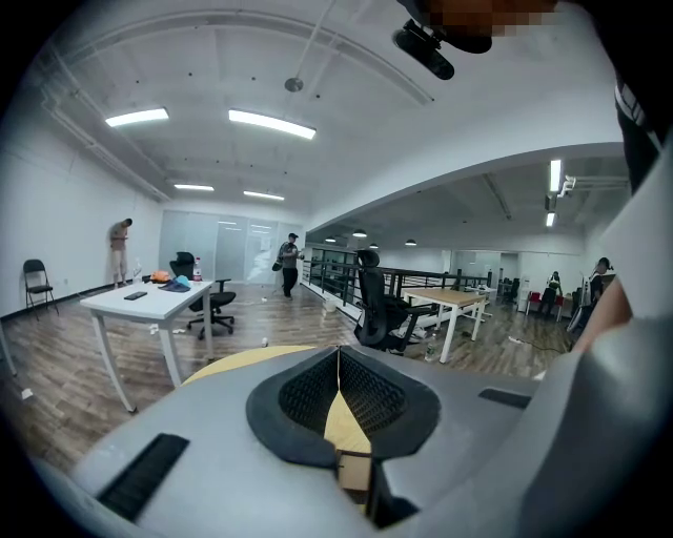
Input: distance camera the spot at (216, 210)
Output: 4630 mm
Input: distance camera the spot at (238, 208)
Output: 4984 mm
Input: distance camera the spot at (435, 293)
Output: 2073 mm
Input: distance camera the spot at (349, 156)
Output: 3330 mm
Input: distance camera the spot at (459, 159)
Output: 1291 mm
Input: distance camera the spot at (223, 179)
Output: 4475 mm
